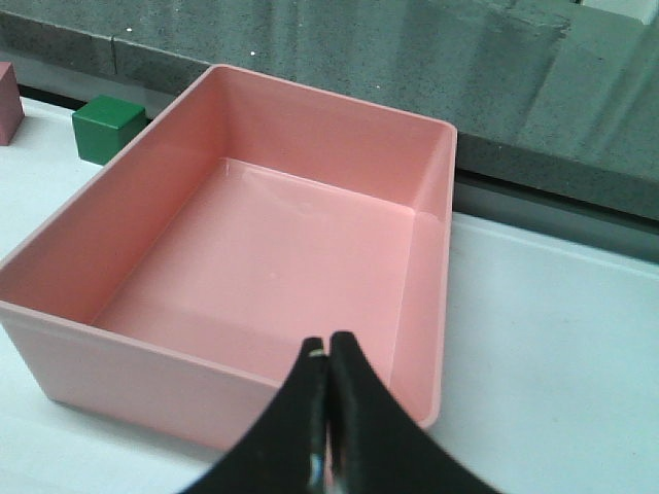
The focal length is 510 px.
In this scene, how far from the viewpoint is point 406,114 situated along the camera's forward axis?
0.48m

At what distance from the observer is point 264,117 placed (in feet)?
1.68

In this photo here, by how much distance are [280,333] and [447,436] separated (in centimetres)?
13.9

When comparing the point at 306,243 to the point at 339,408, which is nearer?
the point at 339,408

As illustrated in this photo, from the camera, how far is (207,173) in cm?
51.9

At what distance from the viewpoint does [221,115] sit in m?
0.52

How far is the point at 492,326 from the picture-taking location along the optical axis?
43.7 centimetres

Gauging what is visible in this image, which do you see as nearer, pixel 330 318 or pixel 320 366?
pixel 320 366

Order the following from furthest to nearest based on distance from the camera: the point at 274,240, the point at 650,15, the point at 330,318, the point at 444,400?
the point at 650,15
the point at 274,240
the point at 330,318
the point at 444,400

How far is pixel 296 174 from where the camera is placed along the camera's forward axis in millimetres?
546

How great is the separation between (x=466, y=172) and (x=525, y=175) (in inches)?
2.22

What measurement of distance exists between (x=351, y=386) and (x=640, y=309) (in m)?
0.50

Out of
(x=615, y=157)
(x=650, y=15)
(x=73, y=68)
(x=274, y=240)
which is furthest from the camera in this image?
(x=650, y=15)

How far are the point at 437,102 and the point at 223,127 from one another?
22.4cm

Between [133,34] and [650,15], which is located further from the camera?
[650,15]

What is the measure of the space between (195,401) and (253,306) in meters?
0.13

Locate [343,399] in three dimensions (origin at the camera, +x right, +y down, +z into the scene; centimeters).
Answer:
(0.3, 2.8, 8.6)

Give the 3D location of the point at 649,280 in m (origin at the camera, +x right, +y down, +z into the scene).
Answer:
(0.329, 0.046, 0.520)

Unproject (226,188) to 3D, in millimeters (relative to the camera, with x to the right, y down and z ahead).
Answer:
(-101, -47, 510)

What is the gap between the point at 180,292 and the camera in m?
0.40

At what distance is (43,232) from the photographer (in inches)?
11.71

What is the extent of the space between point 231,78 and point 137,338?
264mm

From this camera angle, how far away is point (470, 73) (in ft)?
2.00
